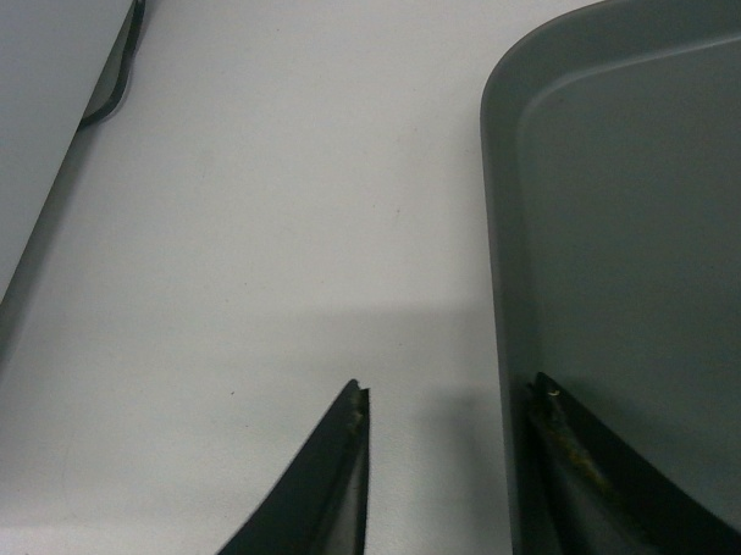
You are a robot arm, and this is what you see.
Ignoring left-right and up-down, how far ahead of the fingers along the gripper's axis is the tray near [630, 117] (meters)? 0.062
For alignment with the tray near [630, 117], would you move the gripper left or right? right
How much up or down, in tool terms, separates the jaws' aim from the tray near [630, 117] (meters)? Positive means down. -0.041
